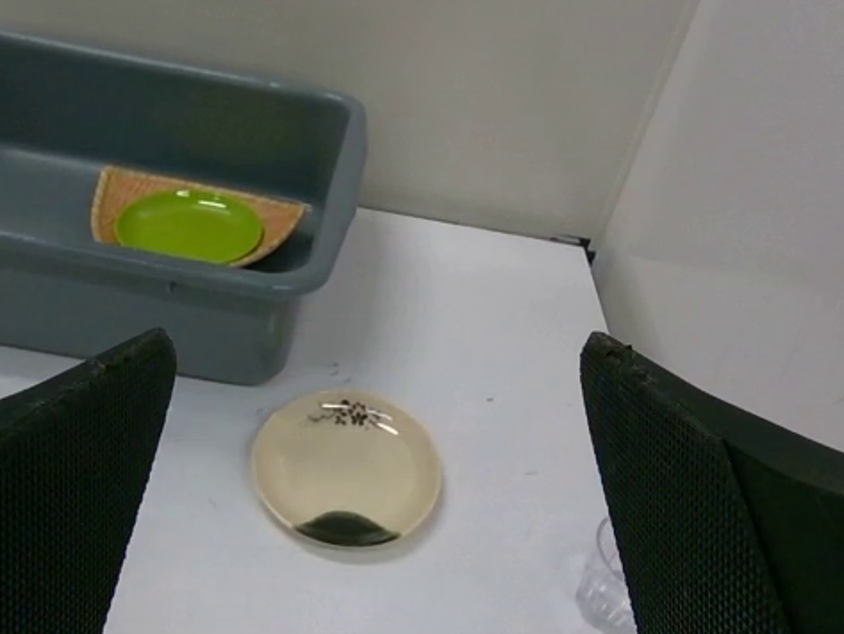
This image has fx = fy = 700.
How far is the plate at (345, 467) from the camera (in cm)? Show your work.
Actual span ~ 14.8 cm
Edge pixels: (254, 468), (439, 468)
Apparent span = 439 - 254 = 185 px
Depth = focal length * actual span / apparent span = 700 * 14.8 / 185 = 56.0 cm
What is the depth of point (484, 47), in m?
0.79
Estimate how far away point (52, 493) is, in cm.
9.9
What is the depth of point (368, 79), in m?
0.82
